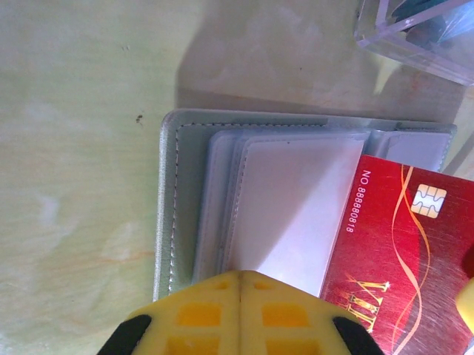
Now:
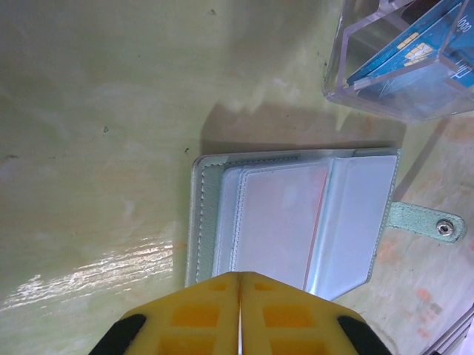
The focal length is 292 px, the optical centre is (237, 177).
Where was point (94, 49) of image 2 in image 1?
out of view
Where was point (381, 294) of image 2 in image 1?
hidden
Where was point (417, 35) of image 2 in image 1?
out of view
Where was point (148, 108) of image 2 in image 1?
[61, 46]
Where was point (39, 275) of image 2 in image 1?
out of view
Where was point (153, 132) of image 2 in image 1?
[76, 89]
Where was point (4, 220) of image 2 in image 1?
out of view
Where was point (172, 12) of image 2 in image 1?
out of view
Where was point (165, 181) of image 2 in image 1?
[107, 166]
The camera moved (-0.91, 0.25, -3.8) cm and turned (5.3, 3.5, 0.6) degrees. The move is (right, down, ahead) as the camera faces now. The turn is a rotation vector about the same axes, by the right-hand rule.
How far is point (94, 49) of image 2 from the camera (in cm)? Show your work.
Match in image 1: out of view, so can't triangulate
Estimated depth ≈ 8.0 cm
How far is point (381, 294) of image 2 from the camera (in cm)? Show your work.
Match in image 1: hidden, so can't triangulate
Estimated depth ≈ 26.4 cm
